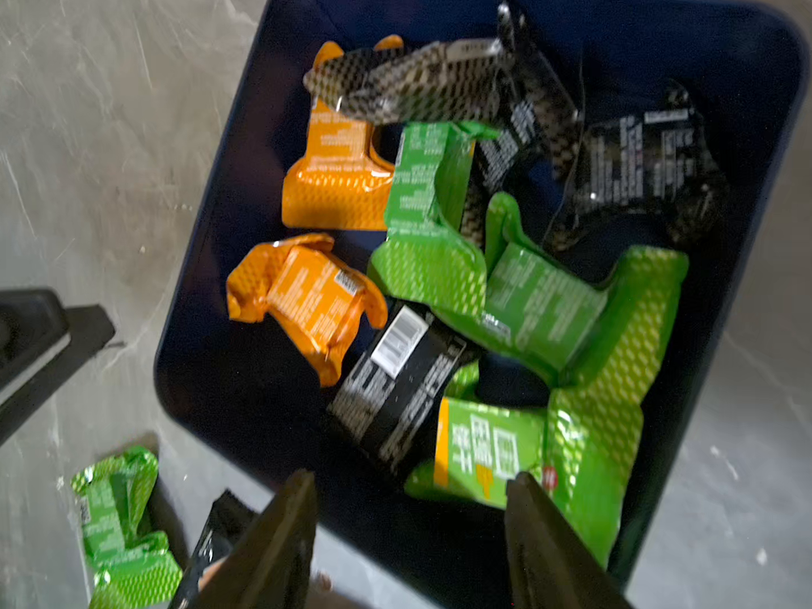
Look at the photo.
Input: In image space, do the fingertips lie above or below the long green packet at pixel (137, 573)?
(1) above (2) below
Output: (1) above
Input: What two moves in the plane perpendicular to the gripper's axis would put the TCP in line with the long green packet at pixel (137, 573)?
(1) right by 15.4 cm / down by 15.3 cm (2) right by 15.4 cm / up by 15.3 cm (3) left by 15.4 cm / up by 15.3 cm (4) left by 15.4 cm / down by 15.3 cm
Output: (4) left by 15.4 cm / down by 15.3 cm
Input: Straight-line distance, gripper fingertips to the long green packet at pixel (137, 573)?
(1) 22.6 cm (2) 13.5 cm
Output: (1) 22.6 cm
